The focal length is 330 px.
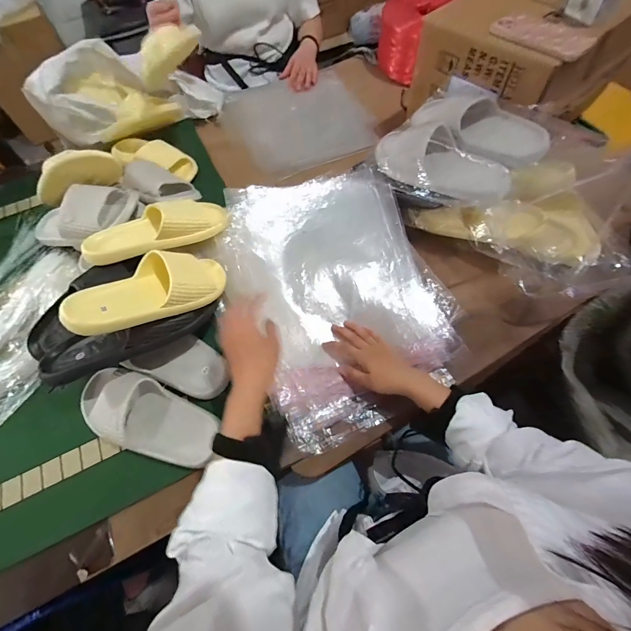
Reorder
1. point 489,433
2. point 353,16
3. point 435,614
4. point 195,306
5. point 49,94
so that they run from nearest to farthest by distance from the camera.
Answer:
point 435,614, point 489,433, point 195,306, point 49,94, point 353,16

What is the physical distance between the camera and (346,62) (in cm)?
93.5

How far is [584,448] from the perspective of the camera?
384 millimetres

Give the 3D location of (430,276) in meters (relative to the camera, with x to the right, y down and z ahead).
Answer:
(0.202, -0.069, 0.585)

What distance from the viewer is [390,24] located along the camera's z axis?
84.8cm

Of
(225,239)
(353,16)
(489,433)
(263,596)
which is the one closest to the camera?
(263,596)

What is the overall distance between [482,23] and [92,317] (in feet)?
2.55

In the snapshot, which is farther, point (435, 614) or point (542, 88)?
point (542, 88)

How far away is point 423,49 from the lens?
66.9 centimetres

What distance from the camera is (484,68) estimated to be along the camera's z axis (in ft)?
1.98

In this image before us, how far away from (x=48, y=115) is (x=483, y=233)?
3.381 ft

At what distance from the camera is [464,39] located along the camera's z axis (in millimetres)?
594

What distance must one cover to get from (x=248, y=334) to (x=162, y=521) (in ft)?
1.02

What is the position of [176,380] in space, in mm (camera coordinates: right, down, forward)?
(-230, 107, 551)

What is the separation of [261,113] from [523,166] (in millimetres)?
714

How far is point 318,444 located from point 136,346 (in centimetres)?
31.8

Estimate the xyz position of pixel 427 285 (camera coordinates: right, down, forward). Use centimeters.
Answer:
(19.2, -5.1, 57.2)

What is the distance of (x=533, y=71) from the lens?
55.5 cm

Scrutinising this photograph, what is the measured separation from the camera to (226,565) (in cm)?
31.6

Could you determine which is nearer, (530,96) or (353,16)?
(530,96)

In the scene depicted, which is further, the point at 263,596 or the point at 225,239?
the point at 225,239

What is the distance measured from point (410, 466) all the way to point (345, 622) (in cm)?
38.2

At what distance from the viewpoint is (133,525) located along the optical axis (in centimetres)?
48.2
